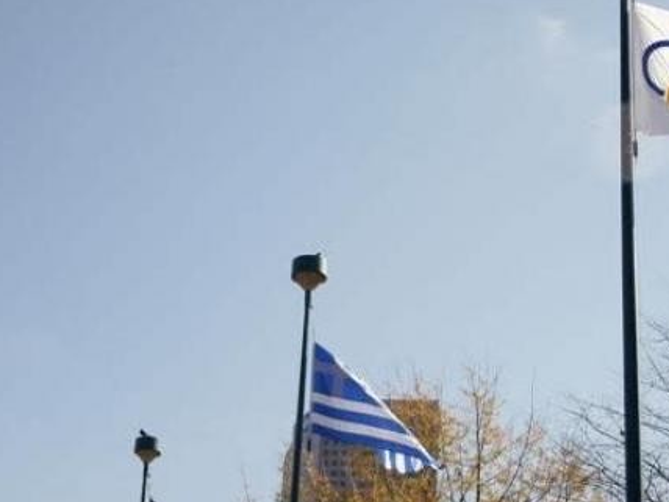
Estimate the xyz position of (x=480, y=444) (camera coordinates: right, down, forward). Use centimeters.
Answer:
(285, 379, 2588)

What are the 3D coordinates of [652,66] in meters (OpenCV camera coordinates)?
(3.20, -1.86, 13.53)

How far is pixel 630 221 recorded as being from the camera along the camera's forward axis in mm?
12872

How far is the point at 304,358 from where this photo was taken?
20283mm

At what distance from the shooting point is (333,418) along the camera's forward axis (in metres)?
19.2

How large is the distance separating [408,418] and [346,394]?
298 inches

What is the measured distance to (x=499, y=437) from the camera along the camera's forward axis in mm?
26032

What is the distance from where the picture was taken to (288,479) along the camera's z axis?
30457 mm

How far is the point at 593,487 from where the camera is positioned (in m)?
22.1

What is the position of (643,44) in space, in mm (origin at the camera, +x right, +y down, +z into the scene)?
(3133, -2097, 13657)

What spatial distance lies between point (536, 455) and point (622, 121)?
13581 millimetres

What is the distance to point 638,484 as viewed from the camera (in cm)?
1154

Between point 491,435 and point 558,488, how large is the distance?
1773mm

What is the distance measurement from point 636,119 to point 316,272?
322 inches

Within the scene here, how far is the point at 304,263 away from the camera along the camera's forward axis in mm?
20683

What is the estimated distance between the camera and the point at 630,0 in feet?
45.6
